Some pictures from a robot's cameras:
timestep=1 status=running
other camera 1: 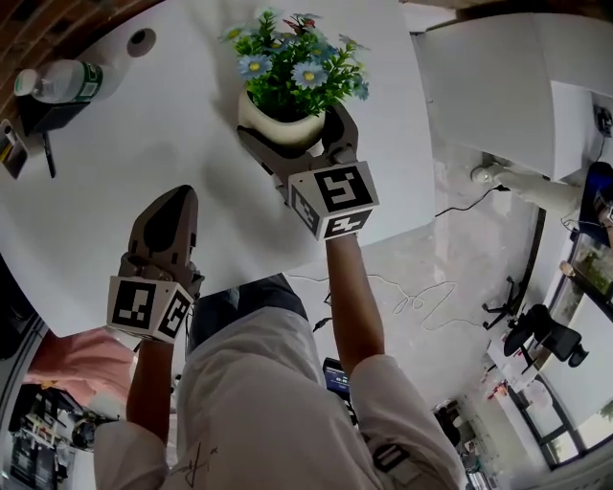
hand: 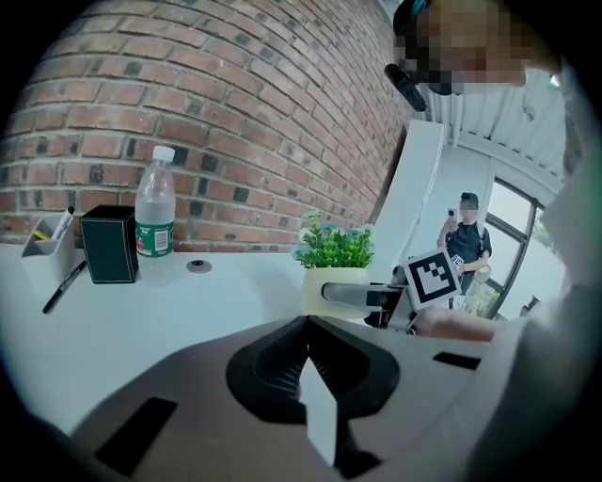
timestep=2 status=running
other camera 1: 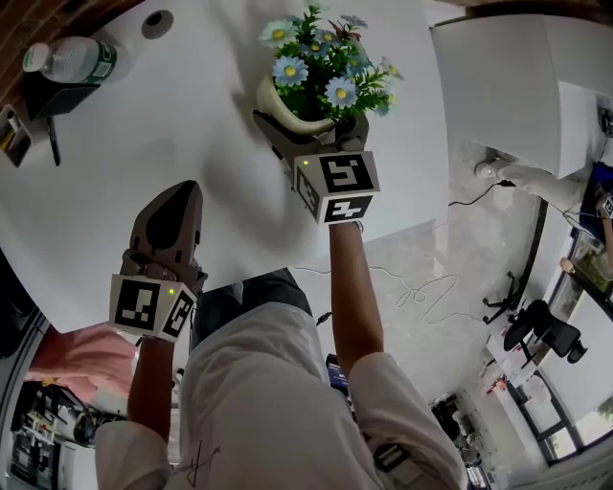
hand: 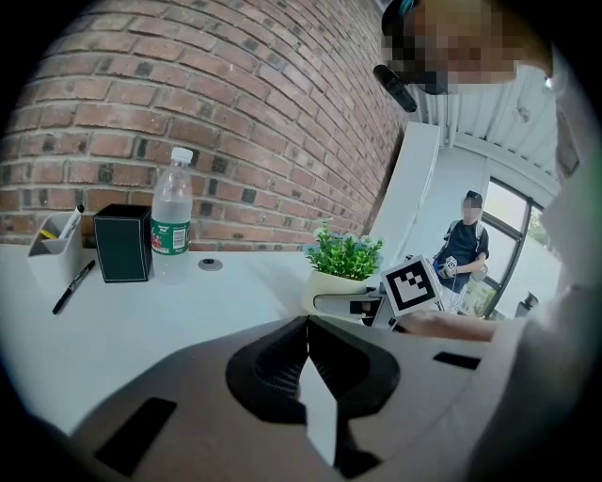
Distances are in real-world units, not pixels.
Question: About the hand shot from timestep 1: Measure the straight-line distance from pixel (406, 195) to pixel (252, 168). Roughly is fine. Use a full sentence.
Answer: The actual distance between pixel (406, 195) and pixel (252, 168) is close to 38 in.

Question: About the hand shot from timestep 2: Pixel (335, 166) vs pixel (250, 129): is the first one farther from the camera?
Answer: yes

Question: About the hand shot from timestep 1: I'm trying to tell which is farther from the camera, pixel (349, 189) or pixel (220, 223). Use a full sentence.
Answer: Of pixel (349, 189) and pixel (220, 223), the one farther from the camera is pixel (349, 189).

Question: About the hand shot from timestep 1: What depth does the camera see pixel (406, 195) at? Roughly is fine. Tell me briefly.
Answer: The image puts pixel (406, 195) at a depth of 32 in.

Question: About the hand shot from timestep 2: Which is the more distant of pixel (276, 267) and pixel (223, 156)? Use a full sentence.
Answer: Between pixel (276, 267) and pixel (223, 156), the object deeper in the scene is pixel (276, 267).

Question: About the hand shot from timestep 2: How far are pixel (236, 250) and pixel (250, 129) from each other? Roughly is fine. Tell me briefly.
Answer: Going straight from pixel (236, 250) to pixel (250, 129) covers 14 in.

